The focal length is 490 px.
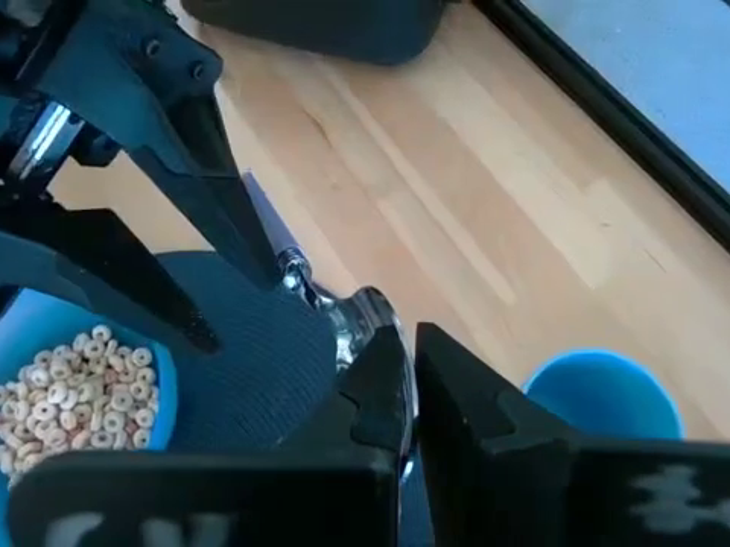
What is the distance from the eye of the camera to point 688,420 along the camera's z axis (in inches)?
13.14

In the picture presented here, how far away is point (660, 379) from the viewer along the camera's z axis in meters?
0.343

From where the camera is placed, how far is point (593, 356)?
0.858ft

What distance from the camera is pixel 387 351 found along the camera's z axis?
0.089 metres

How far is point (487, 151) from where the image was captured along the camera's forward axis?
16.20 inches

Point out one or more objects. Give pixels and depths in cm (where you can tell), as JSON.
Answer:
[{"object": "metal spoon", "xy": [320, 297]}, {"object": "small blue cup", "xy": [595, 398], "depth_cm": 30.0}]

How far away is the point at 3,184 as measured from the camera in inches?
5.73

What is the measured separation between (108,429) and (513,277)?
0.310m

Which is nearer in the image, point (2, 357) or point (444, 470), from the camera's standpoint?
point (444, 470)

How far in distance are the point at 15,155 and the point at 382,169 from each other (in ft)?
0.985

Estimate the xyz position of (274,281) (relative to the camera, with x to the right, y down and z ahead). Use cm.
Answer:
(-2.6, 0.2, 14.1)

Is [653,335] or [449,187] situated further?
[449,187]

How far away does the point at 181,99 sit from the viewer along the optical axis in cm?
15.2

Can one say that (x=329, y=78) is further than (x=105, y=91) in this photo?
Yes

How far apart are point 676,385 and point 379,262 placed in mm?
223

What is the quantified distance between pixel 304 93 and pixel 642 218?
30.0 cm

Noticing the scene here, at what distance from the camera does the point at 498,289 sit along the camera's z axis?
0.373 metres

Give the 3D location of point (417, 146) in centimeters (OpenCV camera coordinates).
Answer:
(4.4, -10.8, 41.9)
